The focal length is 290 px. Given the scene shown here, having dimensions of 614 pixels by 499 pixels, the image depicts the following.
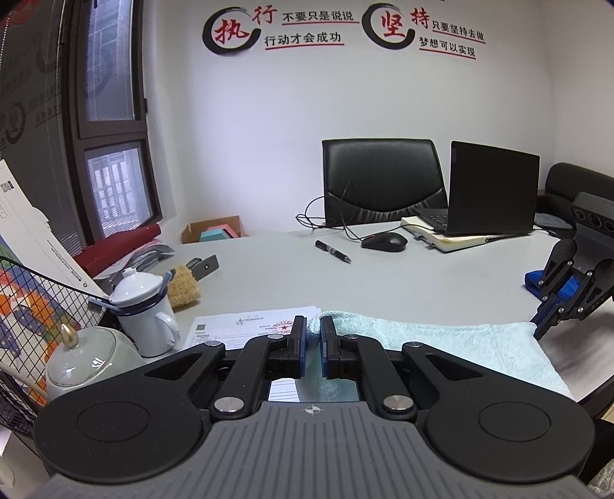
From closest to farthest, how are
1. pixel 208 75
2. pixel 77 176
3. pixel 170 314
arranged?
pixel 170 314 < pixel 77 176 < pixel 208 75

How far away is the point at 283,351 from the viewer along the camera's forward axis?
0.102 m

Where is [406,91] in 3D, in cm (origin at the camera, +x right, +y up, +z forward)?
(62.9, 110.2, 168.1)

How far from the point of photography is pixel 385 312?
17.38 inches

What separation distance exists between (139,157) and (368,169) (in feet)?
4.269

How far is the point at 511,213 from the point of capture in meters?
0.621

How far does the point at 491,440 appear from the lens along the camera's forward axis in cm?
4.2

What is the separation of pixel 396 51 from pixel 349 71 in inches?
15.32

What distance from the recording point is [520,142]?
1.871 meters

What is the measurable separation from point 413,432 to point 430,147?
1.244m

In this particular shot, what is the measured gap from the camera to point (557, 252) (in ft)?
0.975

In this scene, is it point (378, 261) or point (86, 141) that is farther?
point (86, 141)

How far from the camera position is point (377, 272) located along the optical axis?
56.5 cm

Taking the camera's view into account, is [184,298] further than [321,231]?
No

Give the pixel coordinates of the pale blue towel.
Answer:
(480, 349)

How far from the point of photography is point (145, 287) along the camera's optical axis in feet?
1.145

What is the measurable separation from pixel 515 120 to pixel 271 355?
2647mm

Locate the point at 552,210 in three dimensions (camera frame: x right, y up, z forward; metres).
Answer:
(2.033, 0.358, 1.831)
